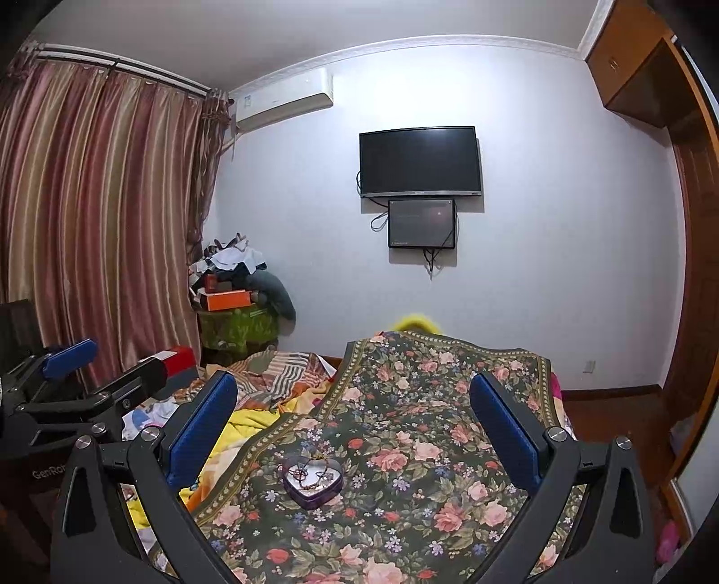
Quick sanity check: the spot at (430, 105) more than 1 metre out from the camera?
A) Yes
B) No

A

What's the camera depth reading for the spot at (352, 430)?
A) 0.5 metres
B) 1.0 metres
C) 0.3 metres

A

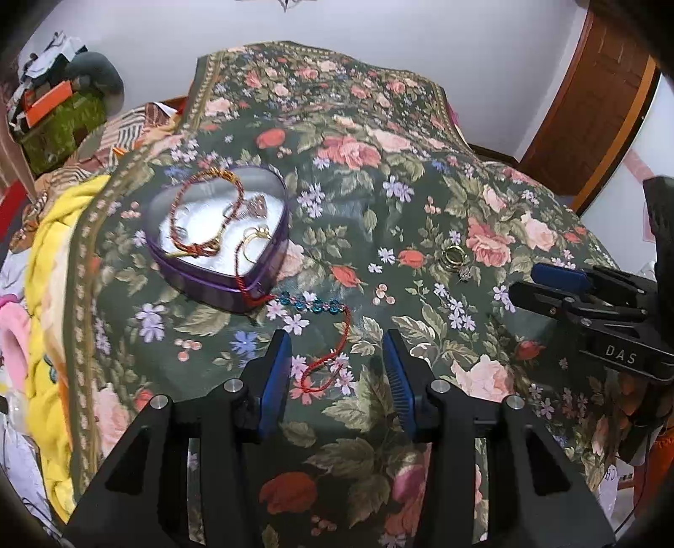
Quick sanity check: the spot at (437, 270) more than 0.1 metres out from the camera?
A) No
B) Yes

B

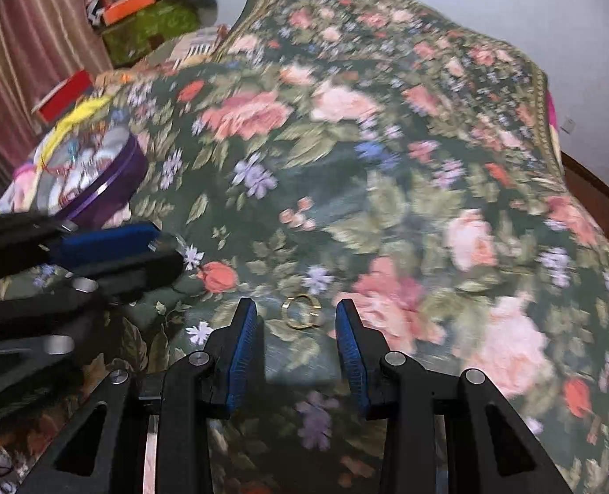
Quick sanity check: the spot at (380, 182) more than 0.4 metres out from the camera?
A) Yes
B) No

B

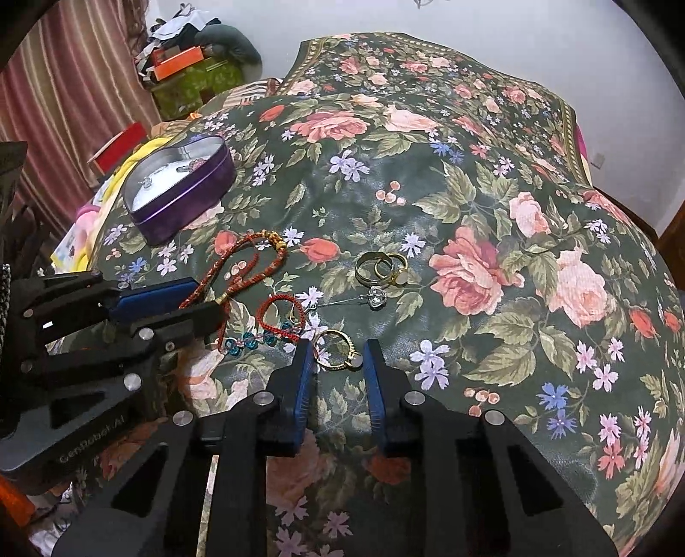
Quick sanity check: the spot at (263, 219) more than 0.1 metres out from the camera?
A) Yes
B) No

A

